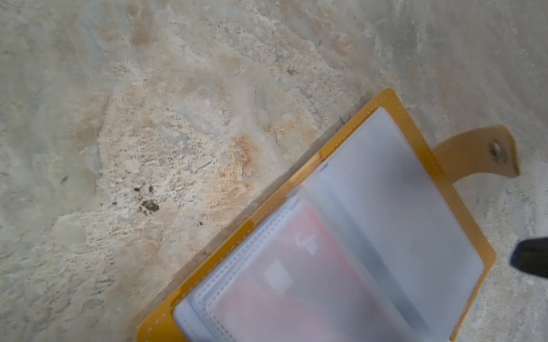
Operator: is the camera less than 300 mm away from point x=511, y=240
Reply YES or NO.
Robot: YES.
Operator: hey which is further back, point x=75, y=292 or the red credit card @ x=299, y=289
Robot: The red credit card @ x=299, y=289 is further away.
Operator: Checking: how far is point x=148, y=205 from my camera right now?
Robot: The camera is 95 mm from point x=148, y=205.
